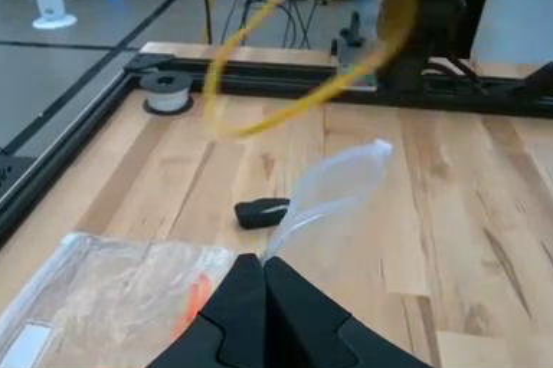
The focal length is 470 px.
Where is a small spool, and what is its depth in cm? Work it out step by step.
Location: (169, 101)
Opposite edges: (148, 94), (188, 91)
Size in pixels = √((188 - 148)² + (94 - 91)²) = 40 px
Physical size ≈ 5.2 cm
Distance from the camera = focal length × physical size / size in pixels = 470 × 5.2 / 40 = 61.1 cm
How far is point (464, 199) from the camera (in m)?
0.452
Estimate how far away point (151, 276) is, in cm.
37.8
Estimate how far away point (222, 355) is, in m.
0.061
